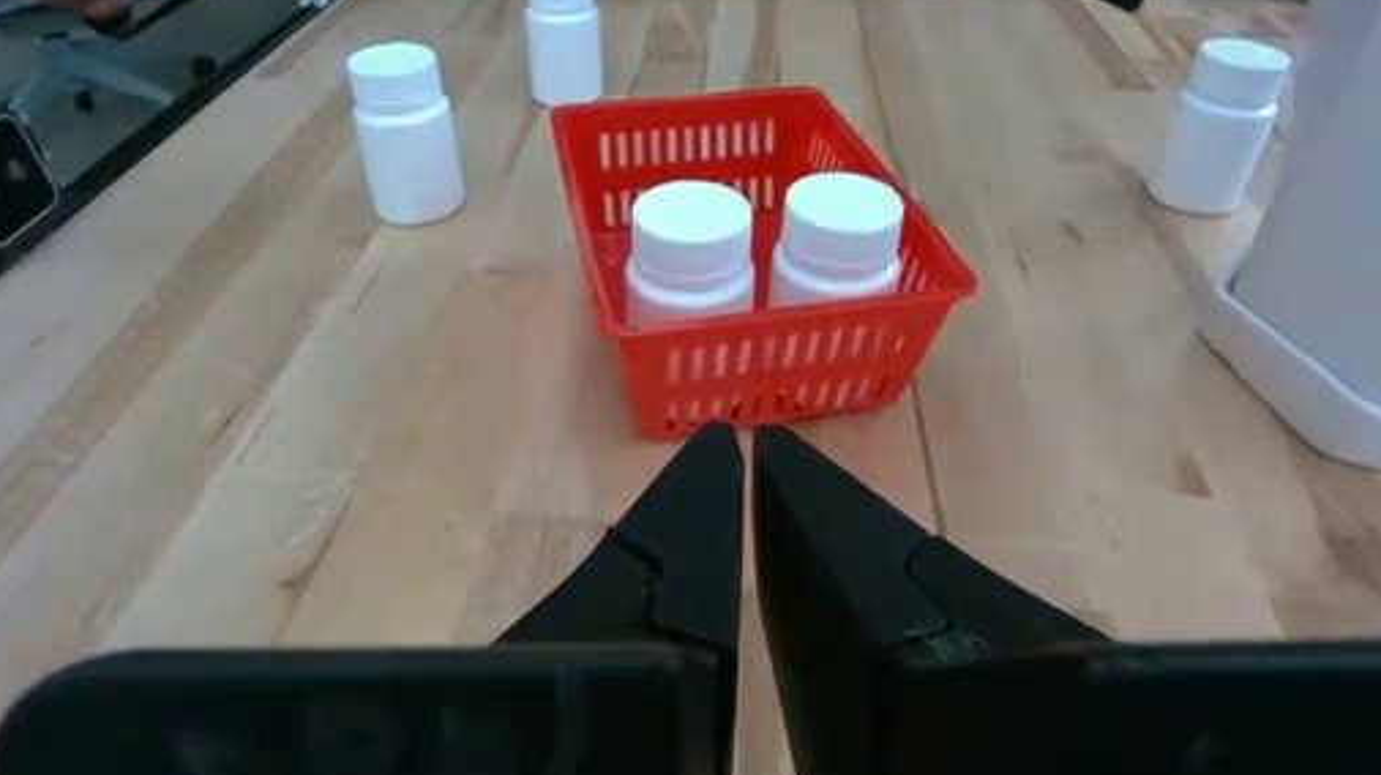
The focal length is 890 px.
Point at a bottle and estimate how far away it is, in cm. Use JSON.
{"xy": [402, 115], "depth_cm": 36.3}
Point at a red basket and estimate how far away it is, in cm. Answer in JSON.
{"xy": [814, 361], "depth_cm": 27.2}
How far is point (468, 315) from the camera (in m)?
0.34
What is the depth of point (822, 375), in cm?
27.8
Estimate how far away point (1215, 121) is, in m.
0.39
